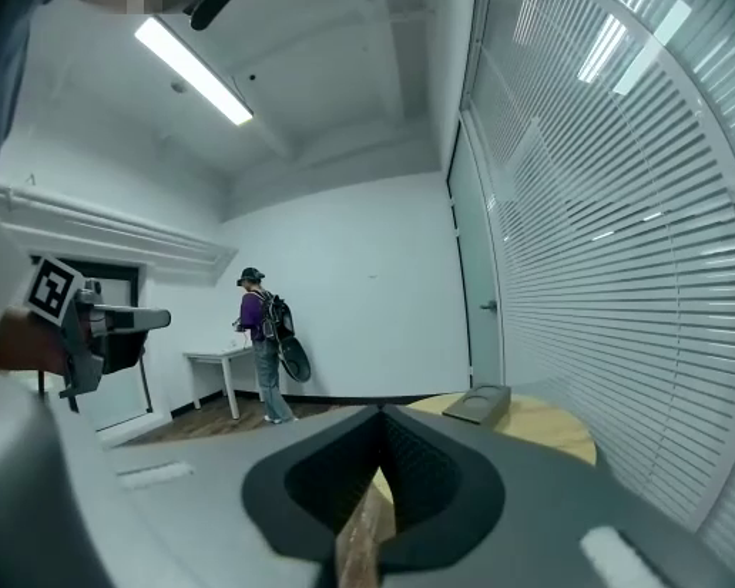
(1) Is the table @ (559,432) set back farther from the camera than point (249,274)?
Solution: nope
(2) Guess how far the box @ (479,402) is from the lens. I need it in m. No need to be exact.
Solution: about 0.6 metres
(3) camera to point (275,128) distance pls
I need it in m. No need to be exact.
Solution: about 2.0 metres
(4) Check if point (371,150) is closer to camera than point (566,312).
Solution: nope
